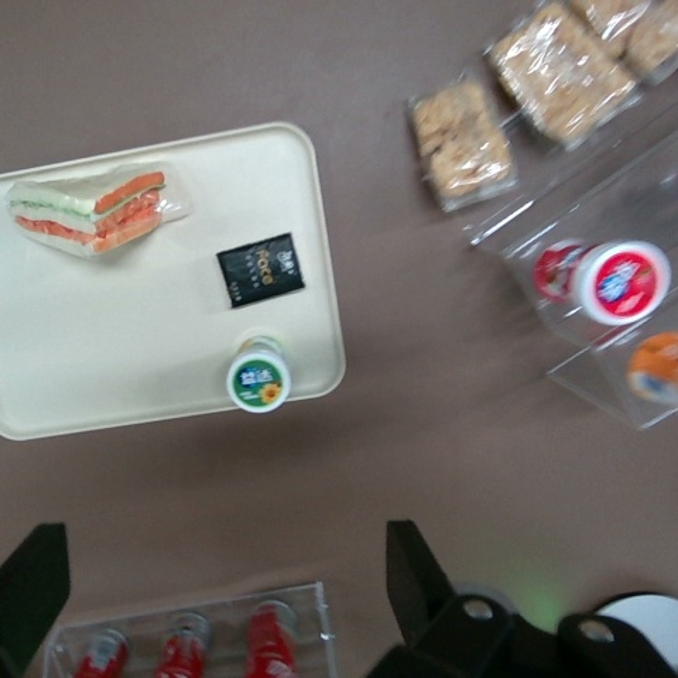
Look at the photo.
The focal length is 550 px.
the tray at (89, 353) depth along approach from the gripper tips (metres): 0.407
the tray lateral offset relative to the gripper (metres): left by 0.175
